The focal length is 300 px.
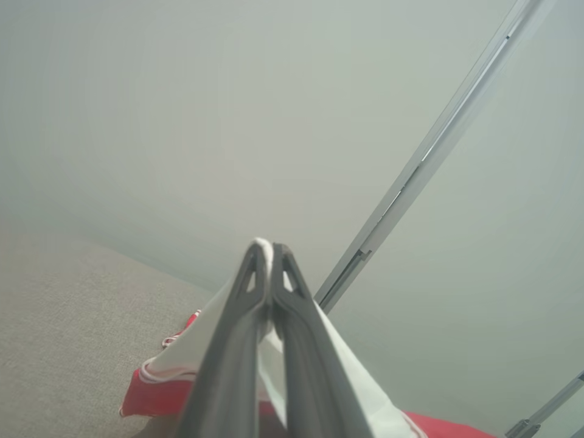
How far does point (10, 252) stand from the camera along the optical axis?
1.072ft

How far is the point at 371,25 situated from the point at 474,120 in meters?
0.320

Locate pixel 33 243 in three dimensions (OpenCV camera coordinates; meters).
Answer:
(-0.339, 0.032, 0.362)

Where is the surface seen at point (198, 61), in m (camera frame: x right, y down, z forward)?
(-0.187, -0.314, 0.593)

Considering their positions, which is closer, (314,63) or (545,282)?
(314,63)

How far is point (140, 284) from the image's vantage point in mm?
402

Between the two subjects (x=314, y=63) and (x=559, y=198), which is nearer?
(x=314, y=63)

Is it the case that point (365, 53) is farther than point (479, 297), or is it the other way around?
point (479, 297)

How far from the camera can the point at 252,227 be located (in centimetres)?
72.3

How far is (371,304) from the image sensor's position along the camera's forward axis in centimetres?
85.2

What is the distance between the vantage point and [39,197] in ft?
2.030

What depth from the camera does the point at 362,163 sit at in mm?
718

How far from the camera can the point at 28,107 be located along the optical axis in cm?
56.3

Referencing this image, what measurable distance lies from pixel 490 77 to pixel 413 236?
394 mm

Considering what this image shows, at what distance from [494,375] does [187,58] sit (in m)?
1.287

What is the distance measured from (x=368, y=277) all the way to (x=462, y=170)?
35.4 cm

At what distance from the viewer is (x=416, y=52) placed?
648 millimetres

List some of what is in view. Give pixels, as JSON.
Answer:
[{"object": "white cloth", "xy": [352, 371]}]
